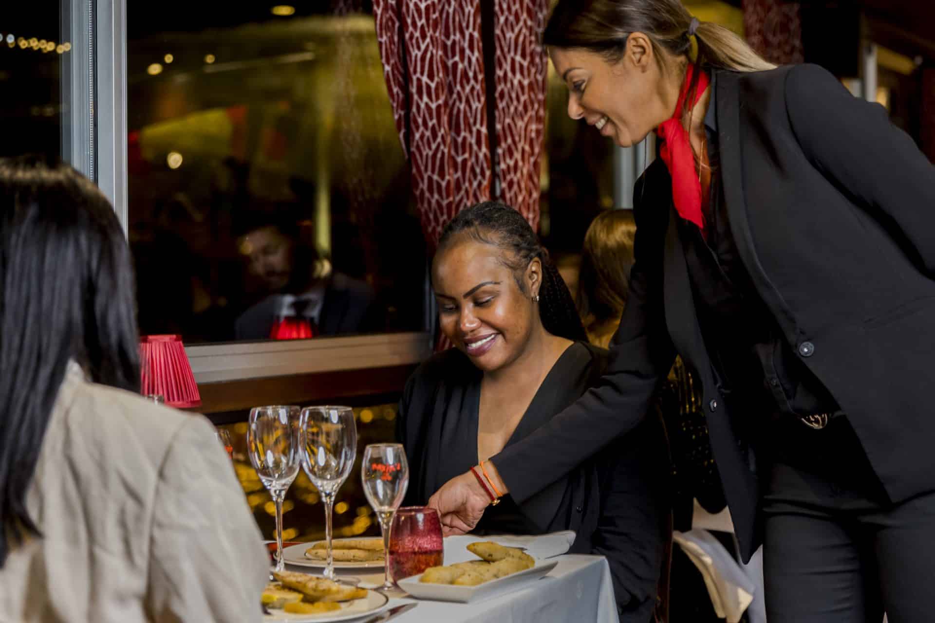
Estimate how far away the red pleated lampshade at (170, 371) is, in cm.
229.1
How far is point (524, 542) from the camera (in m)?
1.868
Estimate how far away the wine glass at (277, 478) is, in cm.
170.5
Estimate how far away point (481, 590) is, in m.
1.550
